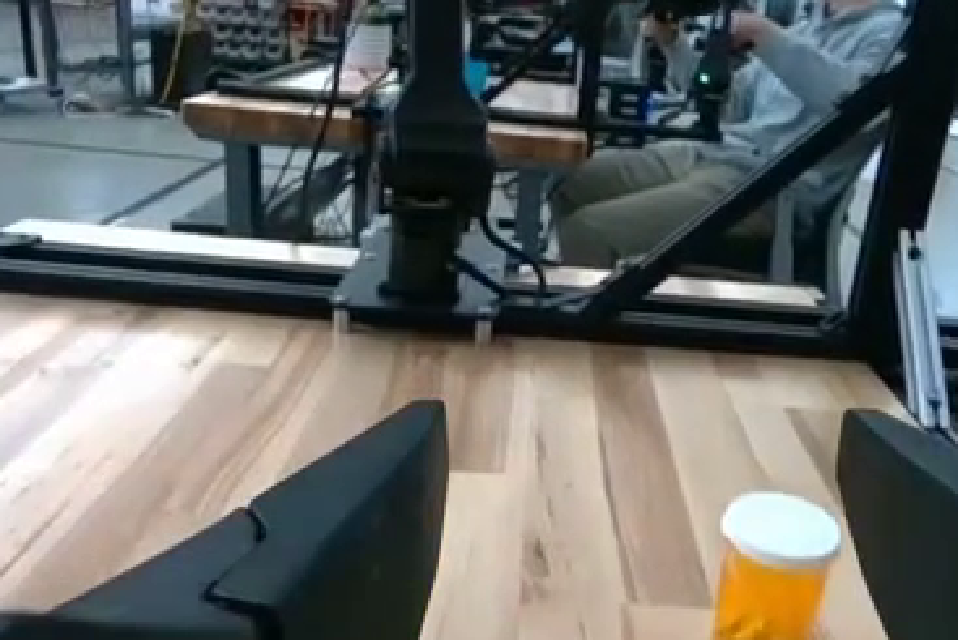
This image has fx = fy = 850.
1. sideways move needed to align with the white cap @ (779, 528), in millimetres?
69 millimetres right
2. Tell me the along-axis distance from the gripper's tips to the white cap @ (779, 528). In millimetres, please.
192 millimetres
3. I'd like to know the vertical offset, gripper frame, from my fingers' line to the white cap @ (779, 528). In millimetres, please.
144 millimetres down
